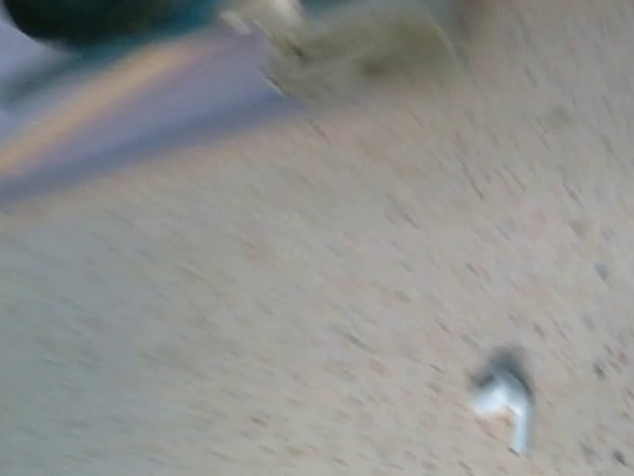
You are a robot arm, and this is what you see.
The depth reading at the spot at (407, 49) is 241 mm.
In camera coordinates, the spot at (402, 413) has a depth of 255 mm.
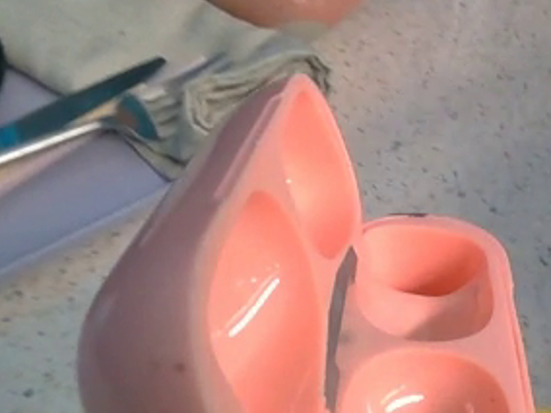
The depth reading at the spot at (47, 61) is 386 mm.
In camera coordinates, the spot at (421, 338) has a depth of 79 mm.
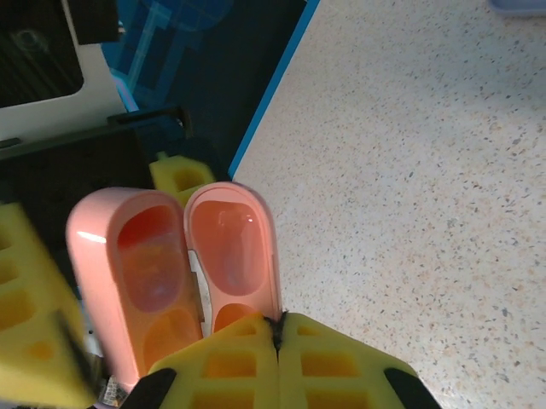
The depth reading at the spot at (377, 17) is 416 mm.
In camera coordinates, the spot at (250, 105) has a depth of 702 mm.
